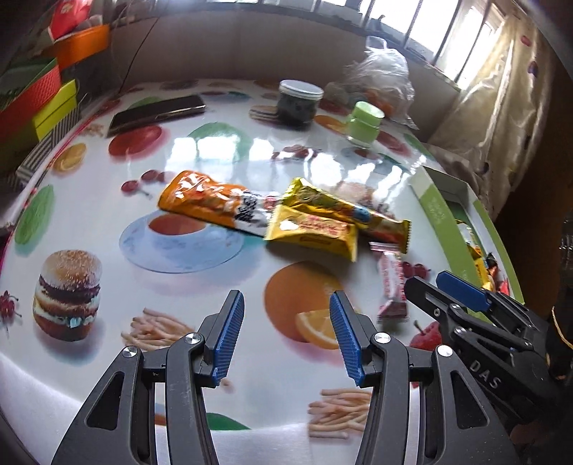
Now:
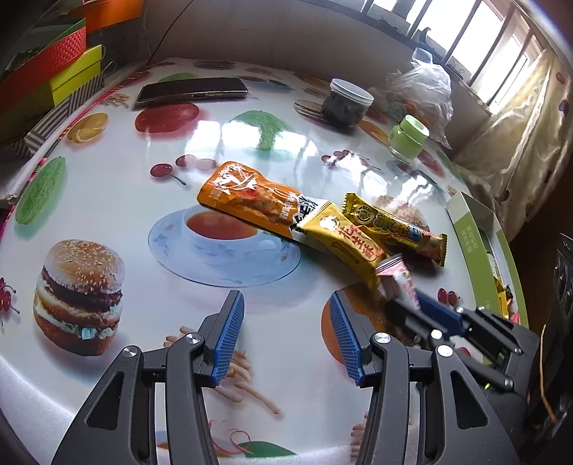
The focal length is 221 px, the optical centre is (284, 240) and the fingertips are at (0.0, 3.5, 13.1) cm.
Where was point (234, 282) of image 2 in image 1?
[185, 268]
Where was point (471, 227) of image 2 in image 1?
[436, 199]
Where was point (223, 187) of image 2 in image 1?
[177, 192]
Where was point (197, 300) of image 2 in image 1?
[157, 285]
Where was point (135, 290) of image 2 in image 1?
[110, 283]
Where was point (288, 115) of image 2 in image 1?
[243, 121]
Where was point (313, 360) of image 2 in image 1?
[264, 336]
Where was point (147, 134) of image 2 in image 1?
[118, 157]
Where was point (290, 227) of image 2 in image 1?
[234, 218]
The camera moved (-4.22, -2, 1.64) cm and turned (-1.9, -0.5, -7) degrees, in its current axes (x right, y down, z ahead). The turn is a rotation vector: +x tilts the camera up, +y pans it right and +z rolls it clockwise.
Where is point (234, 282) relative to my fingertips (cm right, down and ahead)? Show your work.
Same point in image 1: (185, 268)
Lens distortion: too large to triangulate
Depth by eye: about 13.8 cm
Right of the camera: about -3.3 cm
Down from the camera: about 2.7 cm
Offset = (right, down, depth) - fingertips = (-3.3, 2.7, 13.8) - (0.0, 3.5, 13.1) = (-3.3, -0.8, 0.7) cm
Between the fingers? maybe
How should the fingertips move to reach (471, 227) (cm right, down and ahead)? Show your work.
Same point in image 1: (436, 199)
Lens distortion: too large to triangulate
Depth by eye: about 21.6 cm
Right of the camera: about 24.9 cm
Down from the camera: about -1.7 cm
Offset = (right, down, depth) - fingertips = (24.9, -1.7, 21.6) - (0.0, 3.5, 13.1) = (24.9, -5.2, 8.5) cm
Between the fingers? no
